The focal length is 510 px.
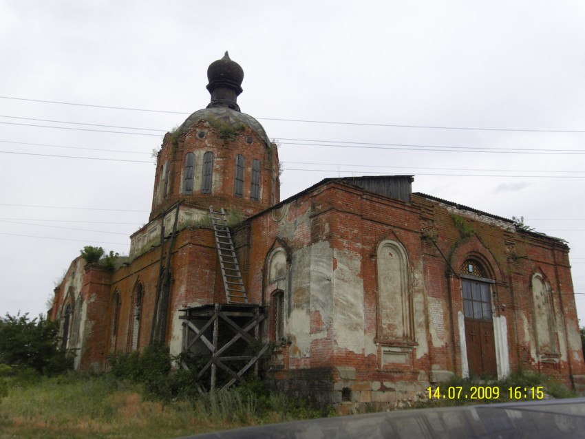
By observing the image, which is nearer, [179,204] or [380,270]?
[380,270]

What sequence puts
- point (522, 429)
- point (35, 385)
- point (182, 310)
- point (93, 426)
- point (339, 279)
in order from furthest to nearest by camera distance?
point (35, 385) → point (182, 310) → point (339, 279) → point (93, 426) → point (522, 429)

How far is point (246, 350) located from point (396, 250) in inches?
184

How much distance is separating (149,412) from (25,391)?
639 centimetres

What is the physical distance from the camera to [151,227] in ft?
62.5

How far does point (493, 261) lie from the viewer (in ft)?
51.5

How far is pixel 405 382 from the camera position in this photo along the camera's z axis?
12.2 meters

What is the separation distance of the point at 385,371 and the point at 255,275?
457cm

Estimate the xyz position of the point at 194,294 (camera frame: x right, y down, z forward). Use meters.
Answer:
(-2.86, 2.20, 14.96)

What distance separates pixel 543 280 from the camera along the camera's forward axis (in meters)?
17.4

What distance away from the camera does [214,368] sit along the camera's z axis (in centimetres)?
1238

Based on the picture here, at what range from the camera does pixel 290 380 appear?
12.0 meters

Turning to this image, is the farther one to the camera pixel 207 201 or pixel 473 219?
pixel 207 201

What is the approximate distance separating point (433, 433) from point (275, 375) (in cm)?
1058

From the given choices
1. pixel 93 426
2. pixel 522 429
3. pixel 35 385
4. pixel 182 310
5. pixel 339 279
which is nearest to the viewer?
pixel 522 429

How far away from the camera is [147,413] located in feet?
35.3

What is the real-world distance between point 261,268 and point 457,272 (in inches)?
219

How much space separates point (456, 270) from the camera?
14.5 m

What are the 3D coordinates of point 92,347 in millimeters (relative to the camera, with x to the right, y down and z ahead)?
(-7864, 5022, 20156)

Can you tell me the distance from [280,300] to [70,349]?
38.0ft

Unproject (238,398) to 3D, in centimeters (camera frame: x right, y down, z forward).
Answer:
(-119, 395, 1129)

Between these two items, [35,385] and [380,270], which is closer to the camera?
[380,270]

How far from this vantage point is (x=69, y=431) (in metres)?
9.07
